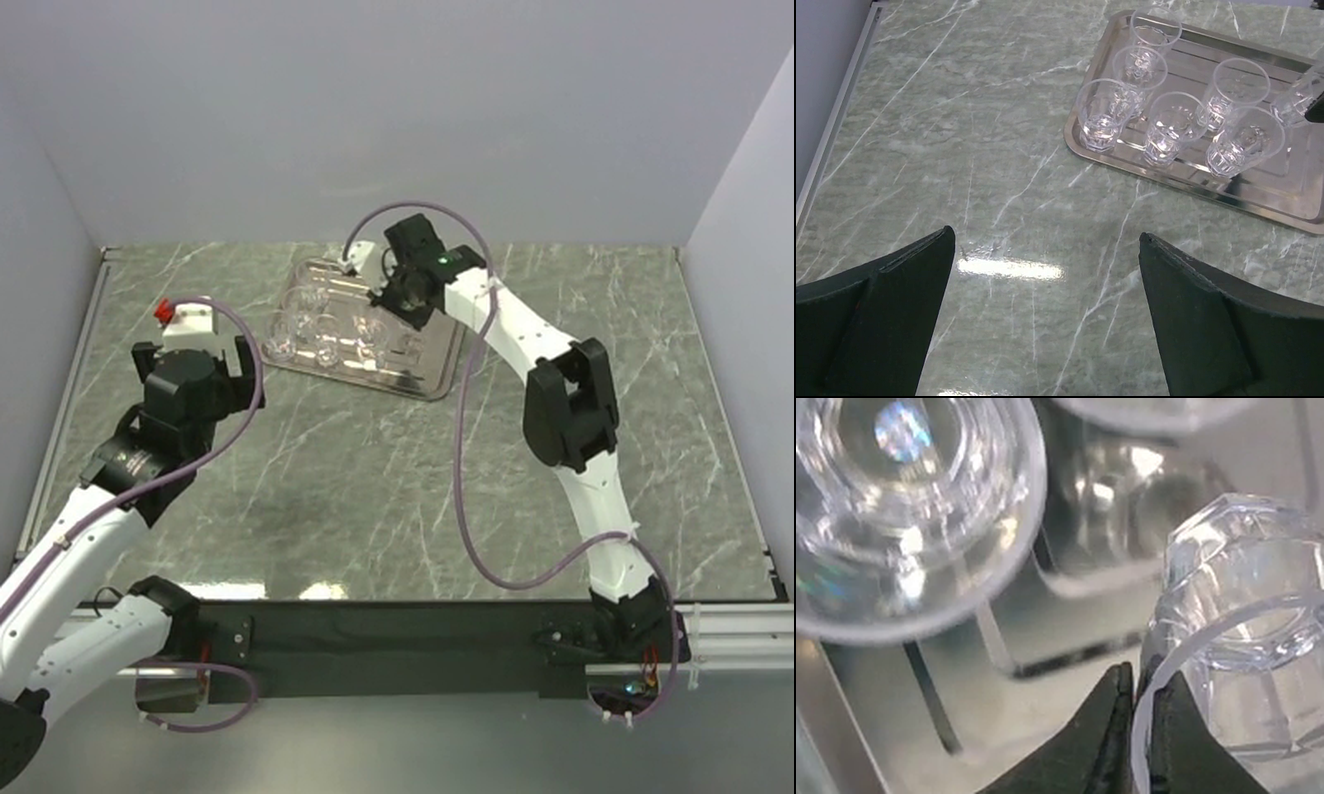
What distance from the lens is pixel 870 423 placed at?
0.200 m

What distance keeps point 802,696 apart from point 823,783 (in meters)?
0.028

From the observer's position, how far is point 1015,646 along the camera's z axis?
0.225 meters

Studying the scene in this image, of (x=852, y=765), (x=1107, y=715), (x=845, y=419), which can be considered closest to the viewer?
(x=1107, y=715)

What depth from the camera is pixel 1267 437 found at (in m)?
0.211

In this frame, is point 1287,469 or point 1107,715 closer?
point 1107,715

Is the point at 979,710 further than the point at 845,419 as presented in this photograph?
Yes

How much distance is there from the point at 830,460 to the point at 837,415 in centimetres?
1.2

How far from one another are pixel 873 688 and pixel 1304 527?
0.438ft

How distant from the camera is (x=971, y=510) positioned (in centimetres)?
20.9

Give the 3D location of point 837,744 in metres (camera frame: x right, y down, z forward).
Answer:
(-0.064, 0.044, 0.227)

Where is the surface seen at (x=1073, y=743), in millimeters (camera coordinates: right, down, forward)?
(2, 20, 101)

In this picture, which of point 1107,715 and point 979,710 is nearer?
point 1107,715

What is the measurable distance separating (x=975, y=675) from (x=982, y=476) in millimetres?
60

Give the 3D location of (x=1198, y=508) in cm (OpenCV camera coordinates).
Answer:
(4.2, -2.6, 21.7)

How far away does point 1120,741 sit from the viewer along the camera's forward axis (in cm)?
10.3

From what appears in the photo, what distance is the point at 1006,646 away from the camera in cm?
22.5

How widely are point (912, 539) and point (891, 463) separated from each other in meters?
0.021

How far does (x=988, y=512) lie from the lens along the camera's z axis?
8.17 inches

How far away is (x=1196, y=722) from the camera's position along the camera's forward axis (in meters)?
0.107

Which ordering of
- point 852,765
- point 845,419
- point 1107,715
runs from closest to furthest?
point 1107,715, point 845,419, point 852,765

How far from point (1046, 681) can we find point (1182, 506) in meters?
0.068

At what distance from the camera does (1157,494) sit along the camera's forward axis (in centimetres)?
21.4
